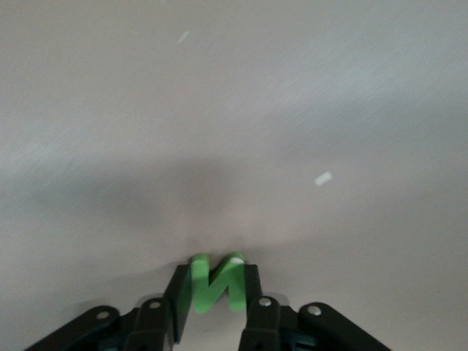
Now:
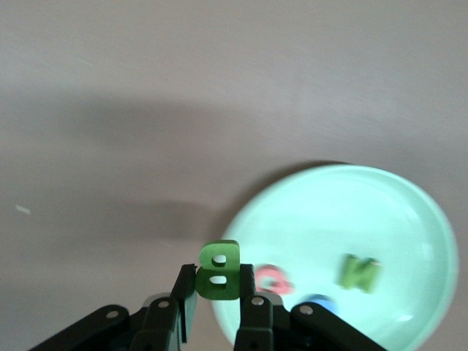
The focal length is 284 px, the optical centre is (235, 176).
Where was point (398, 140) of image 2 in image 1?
out of view
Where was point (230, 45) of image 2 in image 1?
out of view
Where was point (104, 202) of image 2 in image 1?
[418, 137]
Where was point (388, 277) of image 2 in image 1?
out of view
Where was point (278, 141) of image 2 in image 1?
out of view
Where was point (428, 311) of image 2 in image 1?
out of view
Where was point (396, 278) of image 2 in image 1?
out of view
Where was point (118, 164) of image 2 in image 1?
[428, 78]
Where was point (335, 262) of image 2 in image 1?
out of view
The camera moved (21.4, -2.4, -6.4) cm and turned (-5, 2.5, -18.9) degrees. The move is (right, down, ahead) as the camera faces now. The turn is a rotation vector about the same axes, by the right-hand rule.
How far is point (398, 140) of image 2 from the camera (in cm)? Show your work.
Match in image 1: out of view, so can't triangulate
Depth by eye ~ 23.3 cm
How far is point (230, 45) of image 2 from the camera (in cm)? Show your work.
Match in image 1: out of view, so can't triangulate
Depth by eye ~ 21.2 cm
